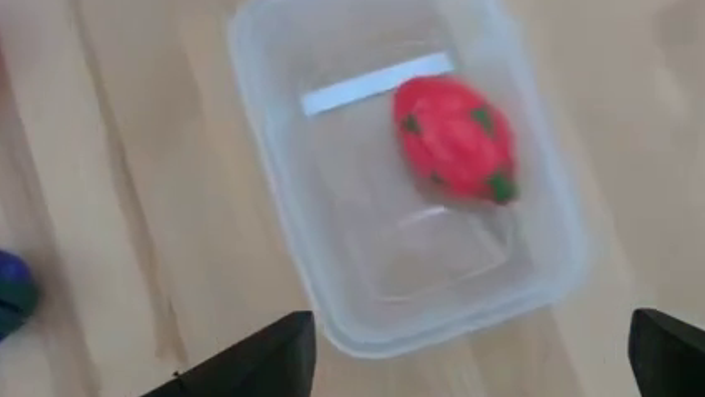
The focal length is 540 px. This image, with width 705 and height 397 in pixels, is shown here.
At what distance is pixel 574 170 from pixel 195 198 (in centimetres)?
20.1

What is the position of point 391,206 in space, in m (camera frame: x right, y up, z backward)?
(0.021, -0.005, -0.283)

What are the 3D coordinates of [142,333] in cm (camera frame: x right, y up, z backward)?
(-10.8, -7.0, -28.8)

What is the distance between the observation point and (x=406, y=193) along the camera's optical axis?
0.929ft

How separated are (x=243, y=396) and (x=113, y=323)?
24.6 cm

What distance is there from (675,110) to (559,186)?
0.107 m

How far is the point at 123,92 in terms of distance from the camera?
0.311 meters

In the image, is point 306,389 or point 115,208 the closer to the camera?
point 306,389

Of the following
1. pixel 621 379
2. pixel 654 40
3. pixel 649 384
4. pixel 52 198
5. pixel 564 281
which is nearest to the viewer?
pixel 649 384

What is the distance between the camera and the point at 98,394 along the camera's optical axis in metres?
0.285

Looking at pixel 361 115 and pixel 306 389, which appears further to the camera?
pixel 361 115

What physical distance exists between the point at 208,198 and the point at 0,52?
0.141m

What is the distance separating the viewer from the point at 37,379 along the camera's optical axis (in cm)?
29.0

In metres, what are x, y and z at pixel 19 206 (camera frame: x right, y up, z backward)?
(-0.174, -0.005, -0.306)

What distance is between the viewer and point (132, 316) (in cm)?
29.0

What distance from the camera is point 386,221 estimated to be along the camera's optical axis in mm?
282

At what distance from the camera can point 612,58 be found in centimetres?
28.3

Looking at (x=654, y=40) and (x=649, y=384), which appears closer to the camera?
(x=649, y=384)

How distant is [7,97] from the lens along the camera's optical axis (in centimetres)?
31.7

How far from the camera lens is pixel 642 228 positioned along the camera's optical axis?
266 millimetres

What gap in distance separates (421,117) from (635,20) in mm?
144

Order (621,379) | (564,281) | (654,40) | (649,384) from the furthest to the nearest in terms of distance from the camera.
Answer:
(654,40) → (621,379) → (564,281) → (649,384)

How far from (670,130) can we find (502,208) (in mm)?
101
